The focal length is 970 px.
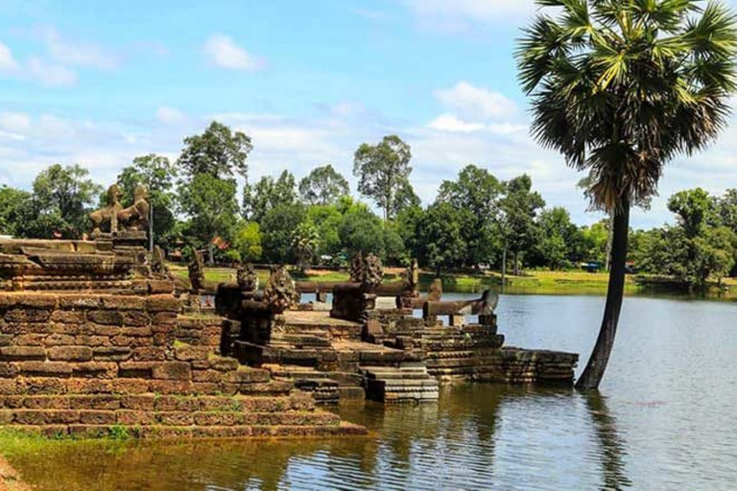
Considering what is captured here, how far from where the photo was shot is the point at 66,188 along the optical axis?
79.2m

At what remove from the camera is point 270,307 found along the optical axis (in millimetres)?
17016

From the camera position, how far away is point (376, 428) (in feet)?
49.9

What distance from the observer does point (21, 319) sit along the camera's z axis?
39.7ft

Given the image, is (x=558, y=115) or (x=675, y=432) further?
(x=558, y=115)

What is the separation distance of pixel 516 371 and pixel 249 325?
7.47 m

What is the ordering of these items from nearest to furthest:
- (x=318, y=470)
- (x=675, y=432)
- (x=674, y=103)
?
1. (x=318, y=470)
2. (x=675, y=432)
3. (x=674, y=103)

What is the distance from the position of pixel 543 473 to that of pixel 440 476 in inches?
62.4

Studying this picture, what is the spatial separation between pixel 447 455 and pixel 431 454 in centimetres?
23

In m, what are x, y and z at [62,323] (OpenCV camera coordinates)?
(-3.87, 0.99, 12.26)

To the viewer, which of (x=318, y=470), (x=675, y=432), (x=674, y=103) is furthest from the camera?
(x=674, y=103)

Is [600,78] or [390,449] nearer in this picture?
[390,449]

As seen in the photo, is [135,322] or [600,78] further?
[600,78]

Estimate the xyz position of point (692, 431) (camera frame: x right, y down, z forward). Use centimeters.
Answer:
(585, 336, 1750)

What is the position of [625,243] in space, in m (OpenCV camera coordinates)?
(5.69, -0.05, 21.45)

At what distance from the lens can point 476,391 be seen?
2088 cm

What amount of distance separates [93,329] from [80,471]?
92.4 inches

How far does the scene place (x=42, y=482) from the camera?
9836 millimetres

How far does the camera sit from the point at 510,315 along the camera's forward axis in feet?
161

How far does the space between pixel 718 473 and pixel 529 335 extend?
24.1m

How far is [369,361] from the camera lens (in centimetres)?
1817

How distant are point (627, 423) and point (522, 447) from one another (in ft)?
12.6

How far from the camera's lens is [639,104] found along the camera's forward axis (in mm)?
20219
